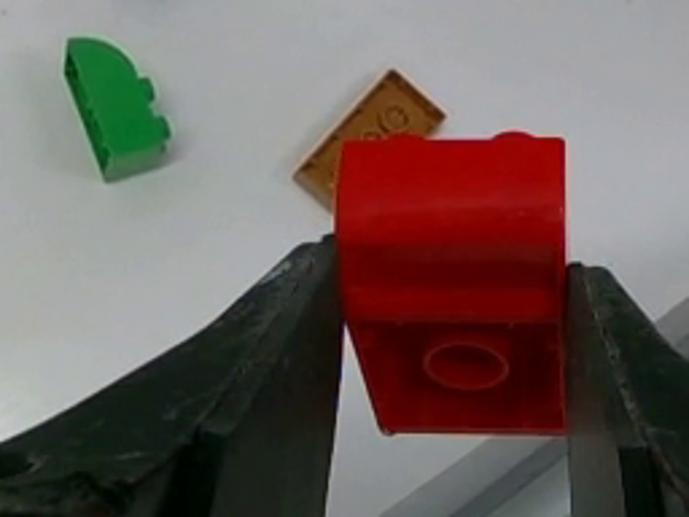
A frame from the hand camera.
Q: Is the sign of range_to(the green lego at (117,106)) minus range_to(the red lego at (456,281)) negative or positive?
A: positive
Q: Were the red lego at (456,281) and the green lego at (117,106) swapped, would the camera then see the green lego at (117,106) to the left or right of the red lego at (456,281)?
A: right
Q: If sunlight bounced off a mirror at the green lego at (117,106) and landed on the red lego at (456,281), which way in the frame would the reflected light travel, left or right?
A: right
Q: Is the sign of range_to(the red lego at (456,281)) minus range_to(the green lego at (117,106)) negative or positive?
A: negative
